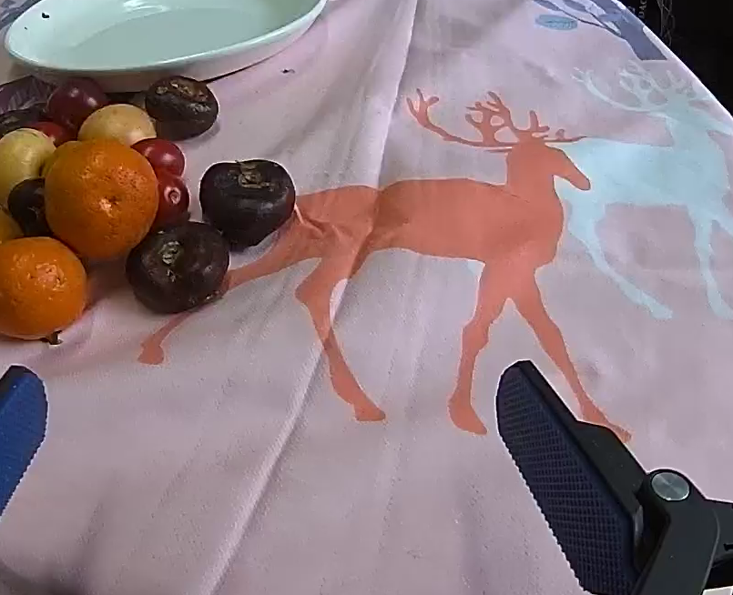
Relative to the camera, the spot at pixel <444, 59> sits at a depth of 36 cm.
Of the spot at pixel <42, 265> and the spot at pixel <59, 515>, the lower depth value goes to the spot at pixel <59, 515>.
The z-distance from the camera to the spot at pixel <343, 97> is 33 cm.
From the look of it, the spot at pixel <263, 575> is 14 cm from the camera.
